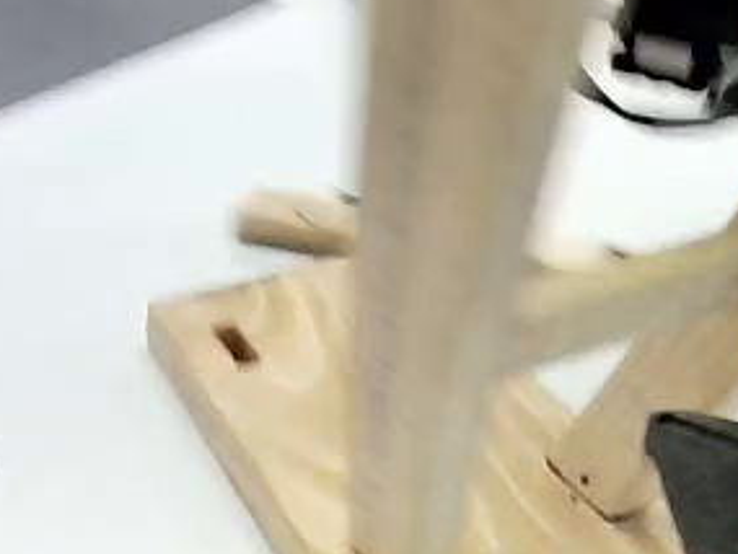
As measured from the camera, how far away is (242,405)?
0.344m

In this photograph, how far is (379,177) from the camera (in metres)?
0.197

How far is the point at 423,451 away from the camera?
22.6cm

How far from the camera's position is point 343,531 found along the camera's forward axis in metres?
0.291

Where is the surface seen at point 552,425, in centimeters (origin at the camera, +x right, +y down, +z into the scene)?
(8.2, 6.8, 36.1)

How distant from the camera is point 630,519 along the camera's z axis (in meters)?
0.321

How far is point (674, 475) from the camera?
98 millimetres

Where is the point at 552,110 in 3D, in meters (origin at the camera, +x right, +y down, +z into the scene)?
(0.036, -0.033, 0.176)

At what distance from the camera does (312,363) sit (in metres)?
0.376

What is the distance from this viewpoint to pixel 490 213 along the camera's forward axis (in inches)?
7.33

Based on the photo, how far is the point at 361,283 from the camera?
0.708 feet

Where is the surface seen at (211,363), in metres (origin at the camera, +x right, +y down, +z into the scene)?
(-0.075, 0.041, 0.366)
